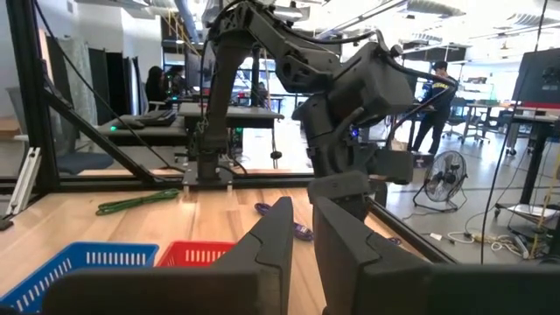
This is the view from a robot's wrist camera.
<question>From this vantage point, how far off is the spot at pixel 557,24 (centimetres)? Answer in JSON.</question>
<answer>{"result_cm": 406.2}</answer>
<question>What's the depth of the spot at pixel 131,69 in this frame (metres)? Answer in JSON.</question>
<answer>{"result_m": 5.042}</answer>
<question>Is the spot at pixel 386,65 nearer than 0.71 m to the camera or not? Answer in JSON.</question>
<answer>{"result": true}</answer>
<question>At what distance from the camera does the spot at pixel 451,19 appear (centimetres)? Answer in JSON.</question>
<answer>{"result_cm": 480.6}</answer>
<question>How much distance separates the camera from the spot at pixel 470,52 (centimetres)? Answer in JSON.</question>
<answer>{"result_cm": 497.4}</answer>
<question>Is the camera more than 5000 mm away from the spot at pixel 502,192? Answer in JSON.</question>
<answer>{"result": false}</answer>
